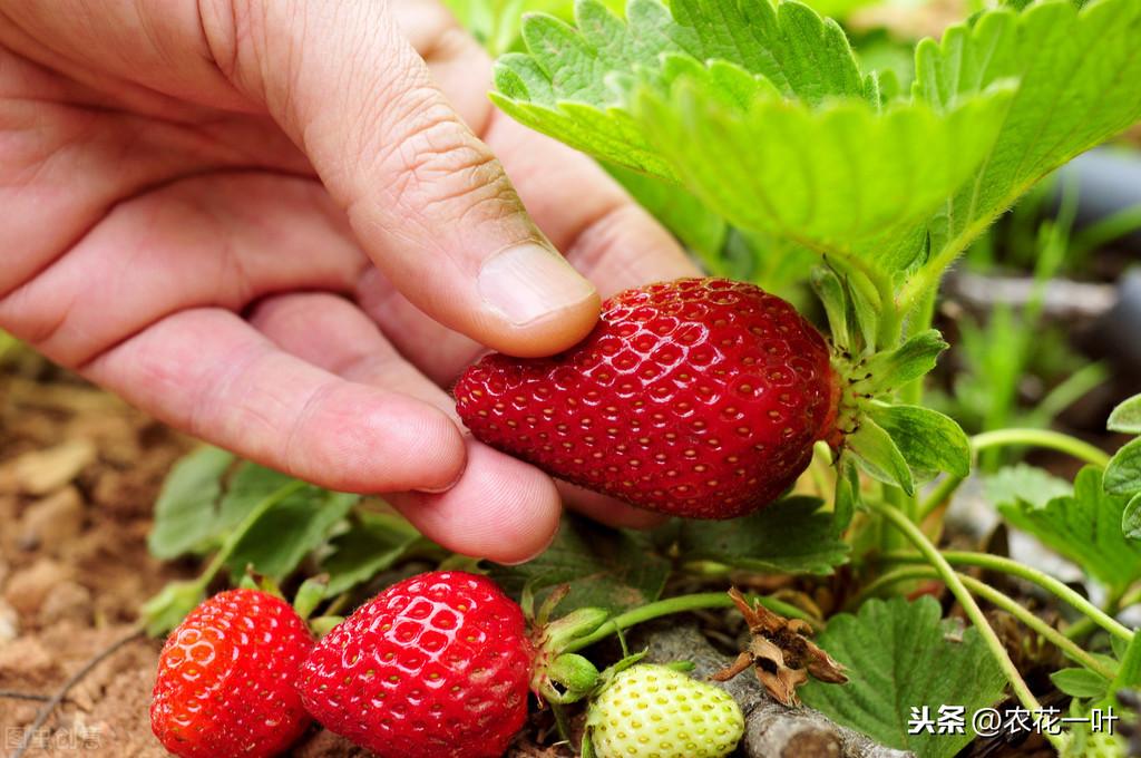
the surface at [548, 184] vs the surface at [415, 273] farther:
the surface at [548, 184]
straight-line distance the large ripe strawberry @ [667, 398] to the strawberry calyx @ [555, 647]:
4.3cm
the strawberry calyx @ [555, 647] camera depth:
24.9cm
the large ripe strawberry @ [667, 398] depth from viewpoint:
24.4cm
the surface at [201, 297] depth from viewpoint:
32.5cm
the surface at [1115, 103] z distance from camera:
21.9cm
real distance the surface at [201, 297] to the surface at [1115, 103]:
18.5cm
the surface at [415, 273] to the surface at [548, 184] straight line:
8.6cm
